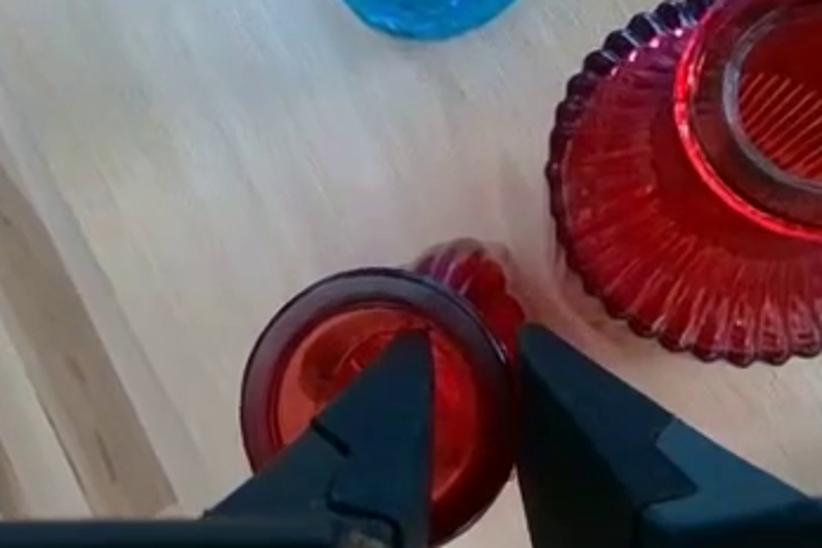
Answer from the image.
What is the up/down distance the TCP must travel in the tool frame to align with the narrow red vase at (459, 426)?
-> 0.2 cm down
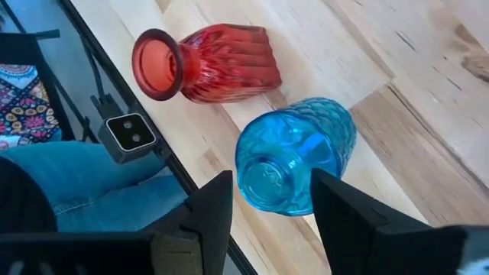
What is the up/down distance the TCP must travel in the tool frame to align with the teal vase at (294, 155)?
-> 0.5 cm up
